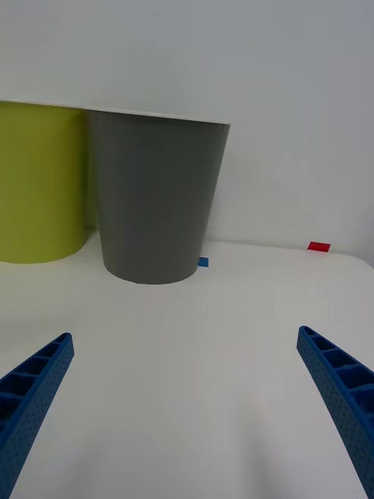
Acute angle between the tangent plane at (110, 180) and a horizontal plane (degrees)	82
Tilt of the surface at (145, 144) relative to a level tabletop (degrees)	79
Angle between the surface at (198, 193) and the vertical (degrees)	9
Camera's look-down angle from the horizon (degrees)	23
